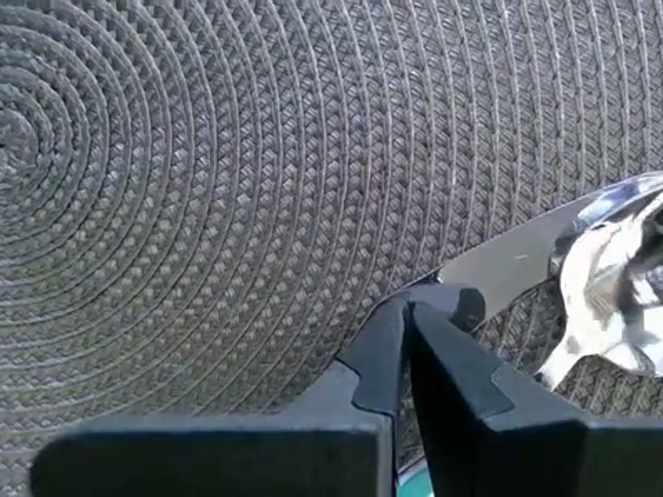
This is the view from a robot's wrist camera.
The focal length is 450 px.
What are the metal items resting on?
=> The shiny metal items are resting on a grey woven mat.
distance from the point seen at <658, 269> to the spot at <265, 205>? No need to be exact. Reply in plain English.
=> Roughly 97 millimeters.
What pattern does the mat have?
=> Woven concentric rings
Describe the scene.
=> A dark gripper reaches in from the bottom over a grey surface with a round woven pattern. Shiny silver metal items lie at the right, one of them by the gripper's fingertips. A bit of teal shows at the bottom edge.
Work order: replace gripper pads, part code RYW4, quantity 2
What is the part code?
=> The part code is RYW4.
